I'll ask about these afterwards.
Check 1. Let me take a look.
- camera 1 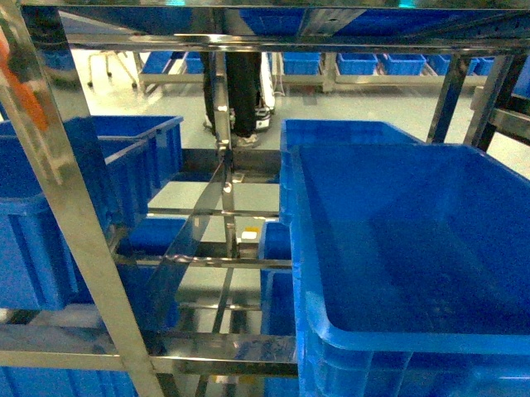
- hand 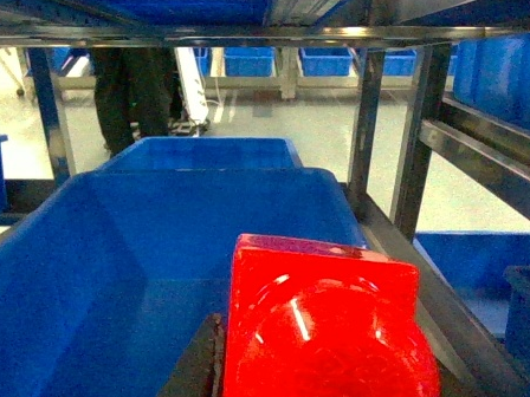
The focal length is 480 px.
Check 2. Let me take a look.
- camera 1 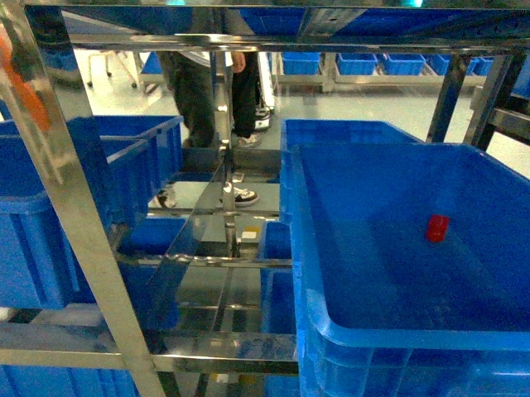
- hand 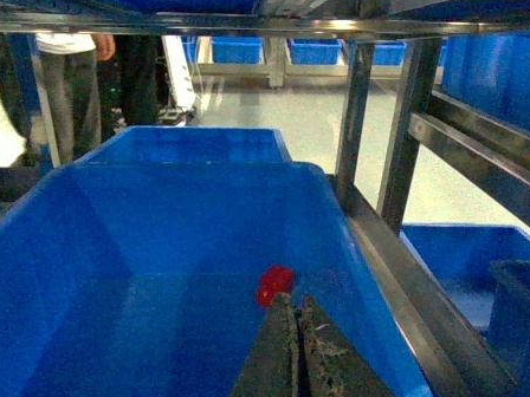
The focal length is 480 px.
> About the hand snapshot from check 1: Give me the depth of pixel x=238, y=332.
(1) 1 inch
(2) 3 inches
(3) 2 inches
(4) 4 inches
2
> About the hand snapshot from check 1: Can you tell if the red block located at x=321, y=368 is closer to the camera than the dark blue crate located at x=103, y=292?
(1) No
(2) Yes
2
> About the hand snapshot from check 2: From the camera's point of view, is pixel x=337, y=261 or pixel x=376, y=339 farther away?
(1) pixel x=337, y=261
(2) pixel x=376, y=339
1
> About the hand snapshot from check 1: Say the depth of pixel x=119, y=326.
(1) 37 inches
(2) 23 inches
2
